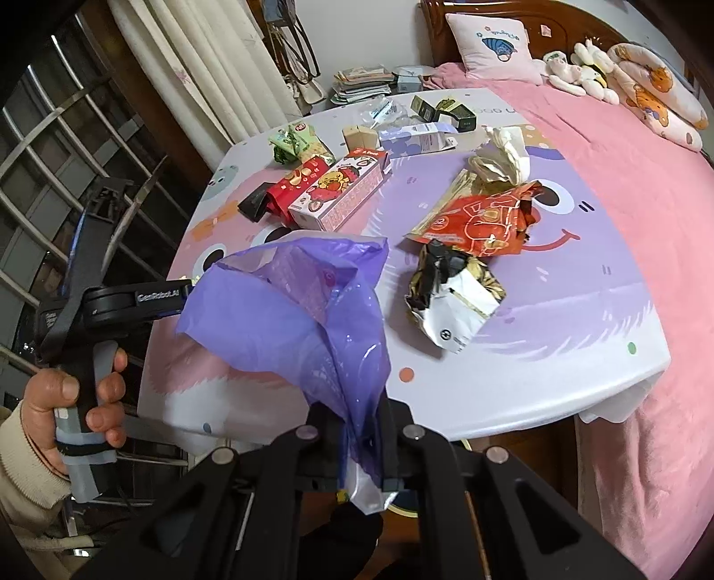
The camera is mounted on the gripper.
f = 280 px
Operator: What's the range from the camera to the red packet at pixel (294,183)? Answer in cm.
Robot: 30.2 cm
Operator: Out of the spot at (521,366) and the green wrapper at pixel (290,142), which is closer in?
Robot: the spot at (521,366)
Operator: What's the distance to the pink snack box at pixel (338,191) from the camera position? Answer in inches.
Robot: 11.1 in
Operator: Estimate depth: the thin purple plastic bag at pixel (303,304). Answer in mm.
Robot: 112 mm
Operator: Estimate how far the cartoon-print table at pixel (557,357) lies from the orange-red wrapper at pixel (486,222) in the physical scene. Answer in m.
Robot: 0.135 m
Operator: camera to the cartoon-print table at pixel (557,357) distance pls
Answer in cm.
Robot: 18.3 cm
